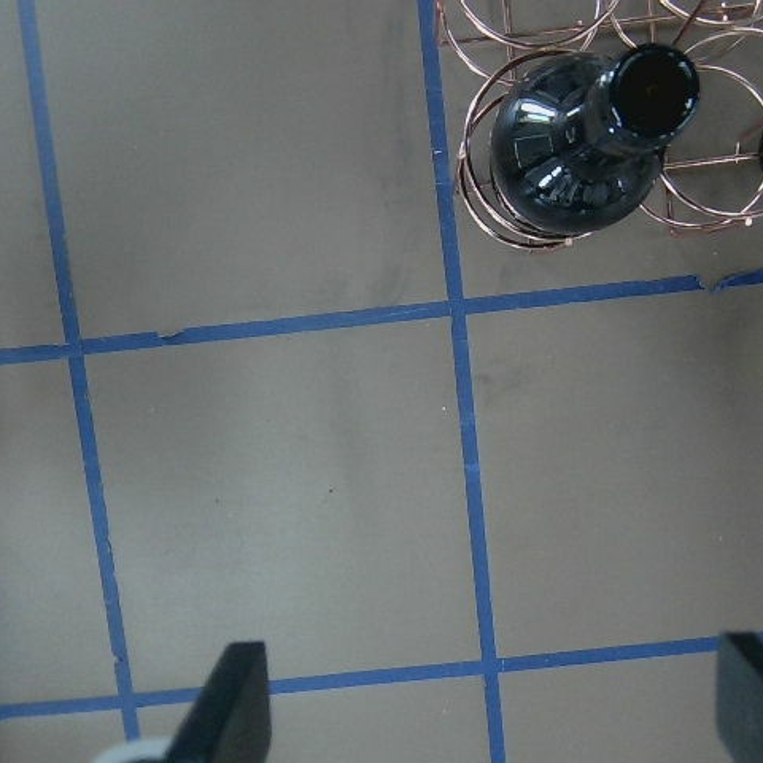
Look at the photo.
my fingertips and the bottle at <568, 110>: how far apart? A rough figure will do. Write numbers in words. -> twenty centimetres
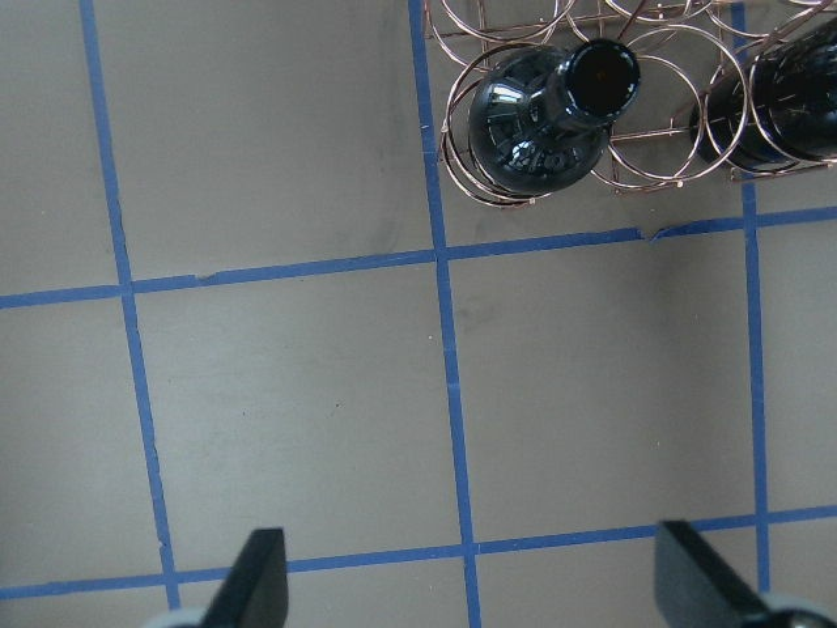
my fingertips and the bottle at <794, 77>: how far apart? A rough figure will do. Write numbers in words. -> thirty centimetres
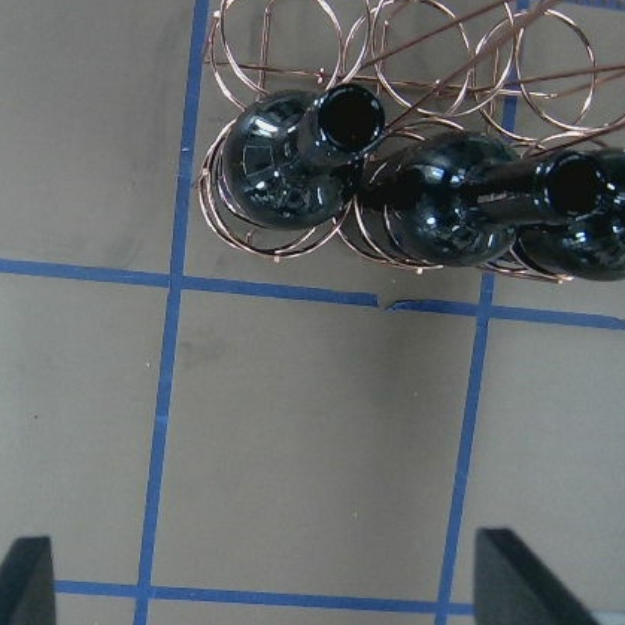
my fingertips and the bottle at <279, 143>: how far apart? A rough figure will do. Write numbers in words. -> twenty-two centimetres
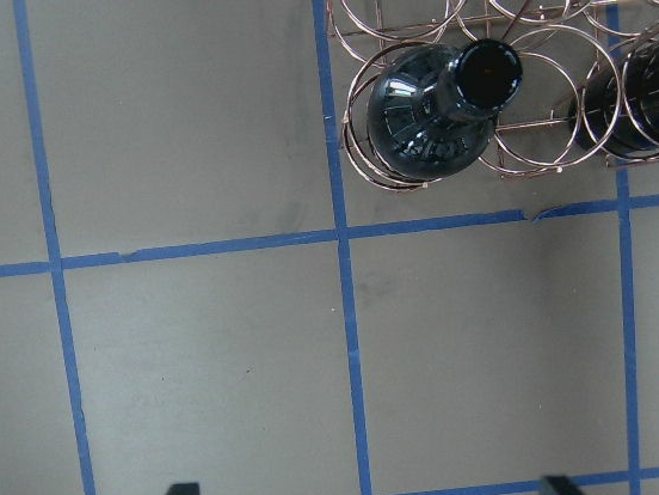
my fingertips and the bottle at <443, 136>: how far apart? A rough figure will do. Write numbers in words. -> twenty centimetres
